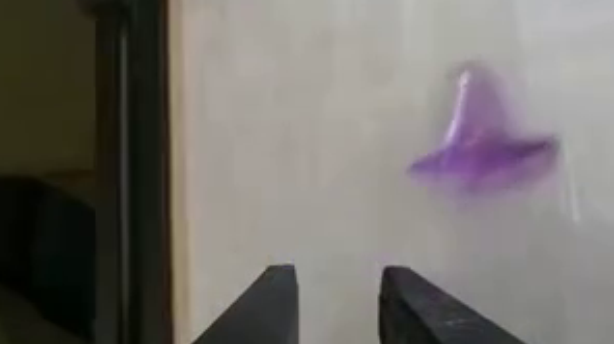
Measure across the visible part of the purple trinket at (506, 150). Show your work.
Real size ≈ 1.9 cm
Edge pixels: (451, 122), (549, 173)
Size in pixels = sqrt((549 - 451)^2 + (173 - 122)^2) = 110 px
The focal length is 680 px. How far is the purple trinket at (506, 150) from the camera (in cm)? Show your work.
Distance from the camera = focal length * real size / size in pixels = 680 * 1.9 / 110 = 11.7 cm
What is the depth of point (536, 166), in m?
0.12
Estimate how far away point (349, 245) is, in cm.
12.9
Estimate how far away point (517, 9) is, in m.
0.12
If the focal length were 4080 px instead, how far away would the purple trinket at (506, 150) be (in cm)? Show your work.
Distance from the camera = focal length * real size / size in pixels = 4080 * 1.9 / 110 = 70.5 cm
